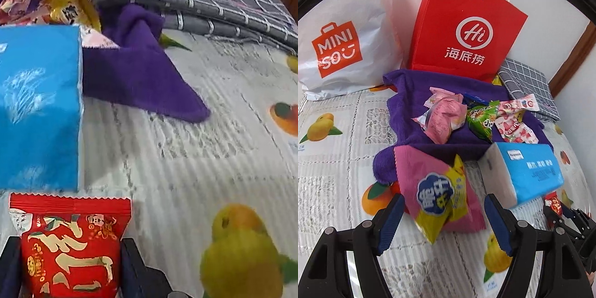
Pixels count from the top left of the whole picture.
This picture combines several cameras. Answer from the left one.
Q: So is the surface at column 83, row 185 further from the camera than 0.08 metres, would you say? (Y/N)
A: Y
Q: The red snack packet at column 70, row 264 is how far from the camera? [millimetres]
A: It's 92 millimetres away.
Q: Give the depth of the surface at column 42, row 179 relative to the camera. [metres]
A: Looks like 0.128 metres.
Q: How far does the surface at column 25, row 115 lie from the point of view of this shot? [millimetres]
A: Estimated at 100 millimetres.
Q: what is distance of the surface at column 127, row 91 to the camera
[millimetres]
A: Approximately 193 millimetres.
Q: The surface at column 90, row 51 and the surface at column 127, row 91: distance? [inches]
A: That's roughly 1.5 inches.
